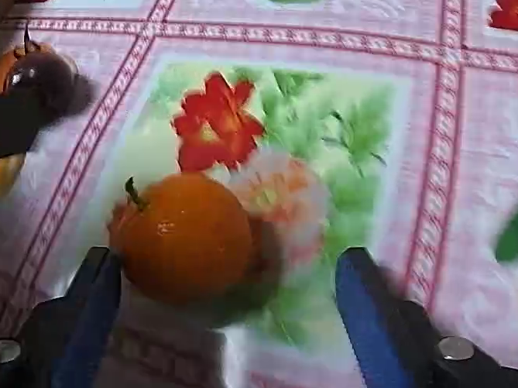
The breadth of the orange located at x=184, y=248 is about 3.5 centimeters.
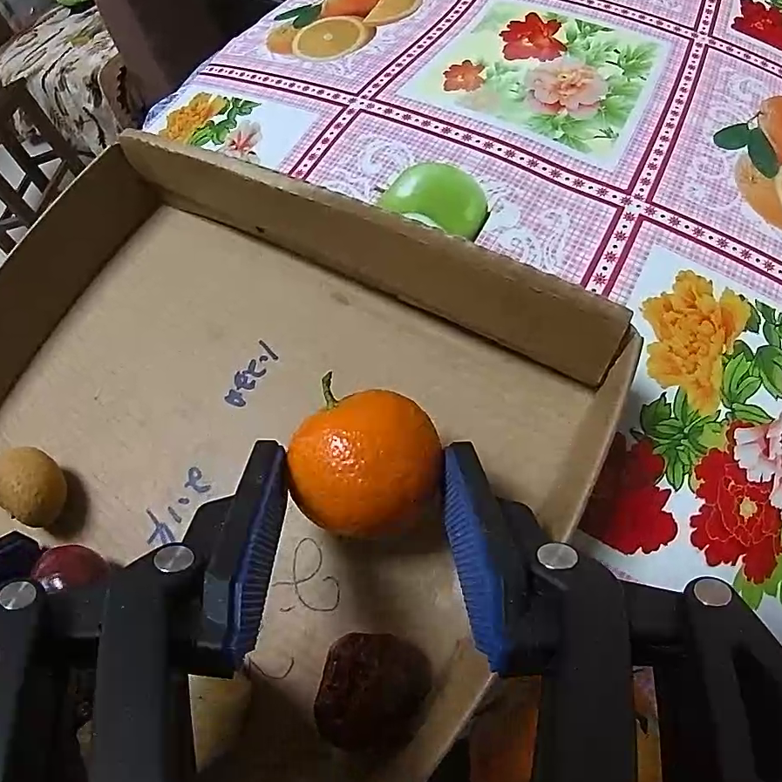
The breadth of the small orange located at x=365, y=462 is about 3.5 centimeters.
